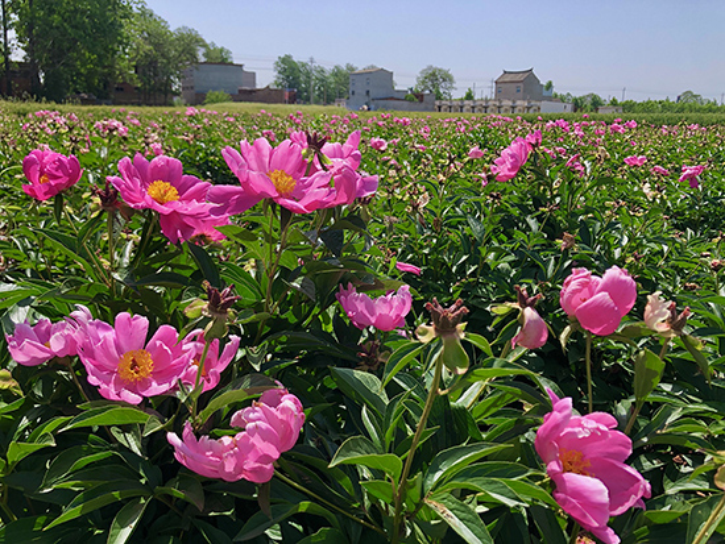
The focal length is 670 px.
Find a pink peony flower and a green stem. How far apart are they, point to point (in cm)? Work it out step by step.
Pink peony flower: at (248, 443), depth: about 59.7 cm
Green stem: at (414, 447), depth: about 62.1 cm
Gap across the image: about 15.0 cm
Depth gap = 62.1 - 59.7 = 2.4 cm
Distance = sqrt(gap across the image^2 + depth gap^2) = sqrt(15.0^2 + 2.4^2) = 15.2 cm
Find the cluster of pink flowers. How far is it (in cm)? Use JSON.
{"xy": [123, 354], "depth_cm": 69.9}
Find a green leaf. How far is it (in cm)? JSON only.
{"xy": [99, 499], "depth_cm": 62.0}
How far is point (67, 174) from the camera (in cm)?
90.4
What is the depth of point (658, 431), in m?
0.804
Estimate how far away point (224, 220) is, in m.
0.821
